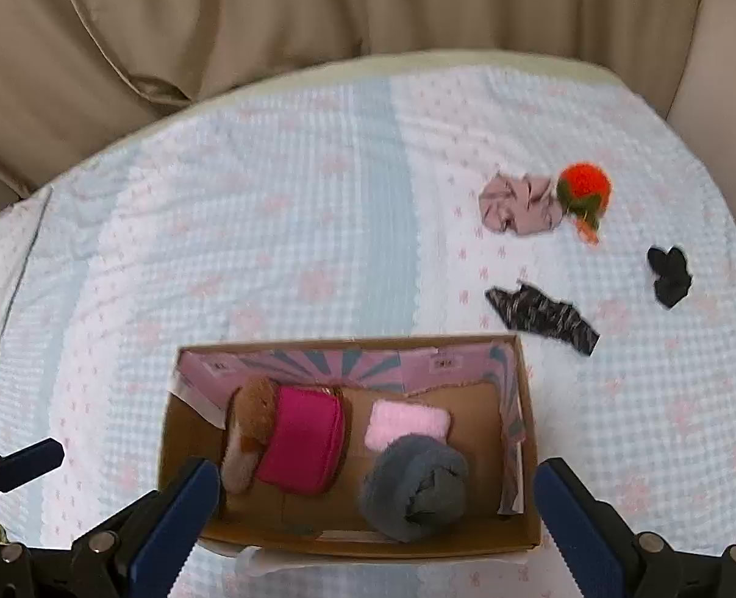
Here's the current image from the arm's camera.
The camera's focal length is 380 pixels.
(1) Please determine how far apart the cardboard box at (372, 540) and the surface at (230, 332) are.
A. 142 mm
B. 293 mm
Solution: B.
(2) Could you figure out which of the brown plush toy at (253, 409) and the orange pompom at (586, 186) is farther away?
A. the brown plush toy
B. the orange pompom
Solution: B.
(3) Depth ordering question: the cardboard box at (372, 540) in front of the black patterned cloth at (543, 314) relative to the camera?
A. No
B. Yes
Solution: B.
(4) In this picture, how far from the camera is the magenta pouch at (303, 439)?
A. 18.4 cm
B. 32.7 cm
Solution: B.
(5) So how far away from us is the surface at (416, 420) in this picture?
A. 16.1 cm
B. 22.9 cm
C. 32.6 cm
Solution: C.
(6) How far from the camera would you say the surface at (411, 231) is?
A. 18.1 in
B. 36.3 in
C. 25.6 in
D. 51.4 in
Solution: A.
